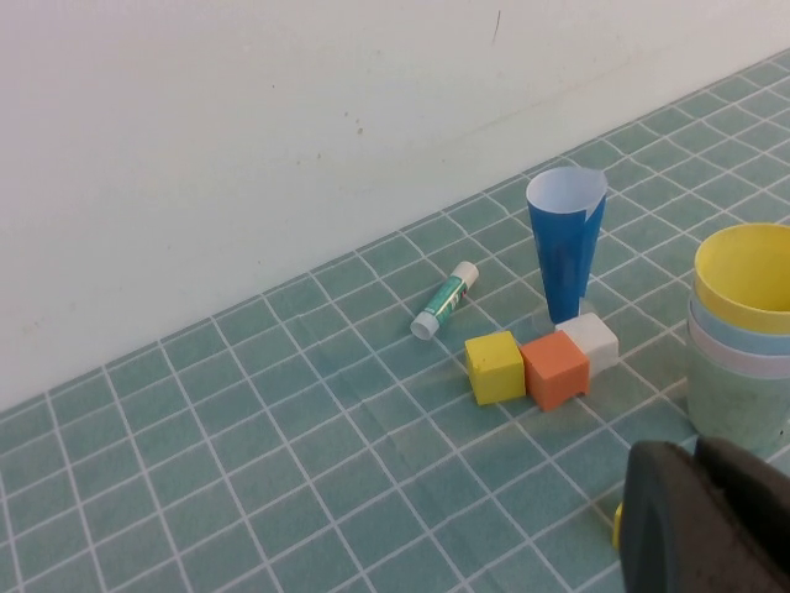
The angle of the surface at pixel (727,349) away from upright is 1 degree.
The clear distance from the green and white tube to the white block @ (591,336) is 9.4 centimetres.
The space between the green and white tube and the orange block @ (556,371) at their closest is 8.6 centimetres.
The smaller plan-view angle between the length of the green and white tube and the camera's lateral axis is 57 degrees.
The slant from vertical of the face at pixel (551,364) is 87 degrees.
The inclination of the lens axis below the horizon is 40 degrees.
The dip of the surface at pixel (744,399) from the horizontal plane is 82 degrees.
